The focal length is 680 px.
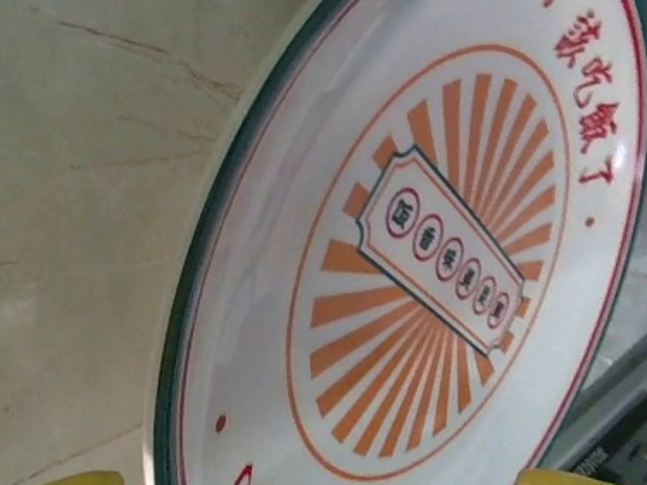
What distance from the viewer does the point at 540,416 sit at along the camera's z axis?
8.73 inches

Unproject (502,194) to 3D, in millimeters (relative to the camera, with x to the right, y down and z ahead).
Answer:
(47, -13, 177)

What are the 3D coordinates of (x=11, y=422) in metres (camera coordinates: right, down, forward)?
(-0.047, 0.027, 0.100)

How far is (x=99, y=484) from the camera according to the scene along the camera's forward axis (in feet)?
0.272

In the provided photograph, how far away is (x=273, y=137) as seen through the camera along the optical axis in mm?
108

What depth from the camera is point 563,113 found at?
18.3cm

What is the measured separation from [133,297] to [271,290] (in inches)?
1.10

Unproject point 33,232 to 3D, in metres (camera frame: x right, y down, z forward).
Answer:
(-0.041, -0.001, 0.094)

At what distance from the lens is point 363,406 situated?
16.1 centimetres

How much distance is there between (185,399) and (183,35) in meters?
0.057

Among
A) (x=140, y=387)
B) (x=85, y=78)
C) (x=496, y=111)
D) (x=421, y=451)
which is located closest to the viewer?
(x=85, y=78)

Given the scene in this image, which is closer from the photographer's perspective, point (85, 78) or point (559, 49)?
point (85, 78)

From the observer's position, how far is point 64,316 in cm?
10.1

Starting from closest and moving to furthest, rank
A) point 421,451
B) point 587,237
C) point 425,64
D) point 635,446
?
1. point 425,64
2. point 421,451
3. point 587,237
4. point 635,446

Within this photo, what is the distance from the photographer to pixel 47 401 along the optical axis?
0.339ft

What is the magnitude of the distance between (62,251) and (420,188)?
0.267 feet

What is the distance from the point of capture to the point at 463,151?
0.158m

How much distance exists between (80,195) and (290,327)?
5.3 centimetres

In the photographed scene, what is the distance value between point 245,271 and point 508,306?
0.106 meters

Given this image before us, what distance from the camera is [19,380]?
0.099m

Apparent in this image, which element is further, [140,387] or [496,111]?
[496,111]

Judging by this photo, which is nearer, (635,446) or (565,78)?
(565,78)

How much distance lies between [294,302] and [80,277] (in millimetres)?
45
